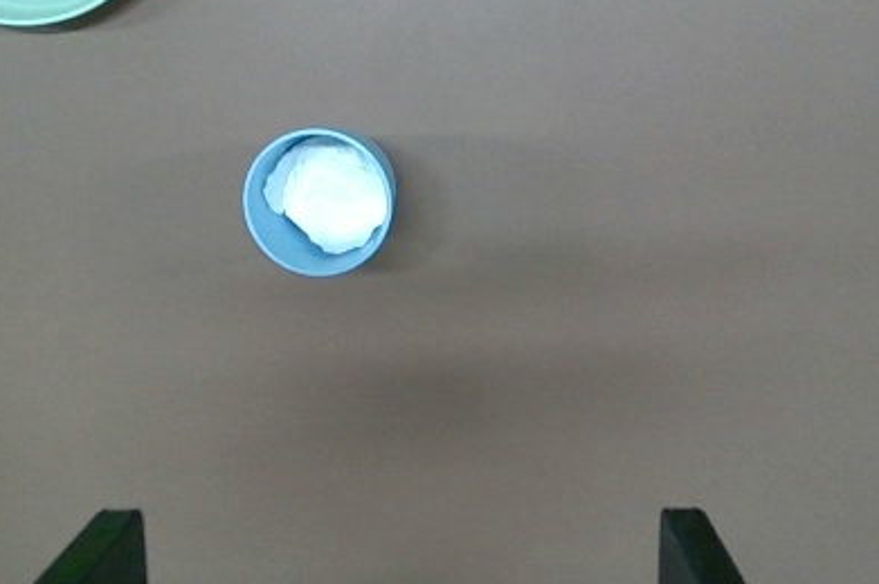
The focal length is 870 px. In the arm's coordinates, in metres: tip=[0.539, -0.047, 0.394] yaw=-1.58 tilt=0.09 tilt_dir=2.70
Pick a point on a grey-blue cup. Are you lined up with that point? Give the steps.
Grey-blue cup: pixel (320, 201)
Going straight down, the gripper lands at: (470, 186)
Offset right in the image ~ -0.090 m
Offset up in the image ~ -0.002 m
Image right, in the arm's axes = (cos(yaw), sin(yaw)) = (cos(-1.58), sin(-1.58)) = (-0.009, -1.000)
Image up, in the arm's axes = (-sin(yaw), cos(yaw)) = (1.000, -0.009)
Move = offset right * image right + offset up * image up = -0.090 * (-0.009, -1.000) + (-0.002) * (1.000, -0.009) = (-0.001, 0.090) m
Target = tip + move = (0.539, -0.047) + (-0.001, 0.090) = (0.538, 0.043) m
Distance to move = sqrt((-0.001)**2 + 0.090**2) = 0.090 m
Lined up (within 0.02 m)? 0.090 >= 0.02, so no
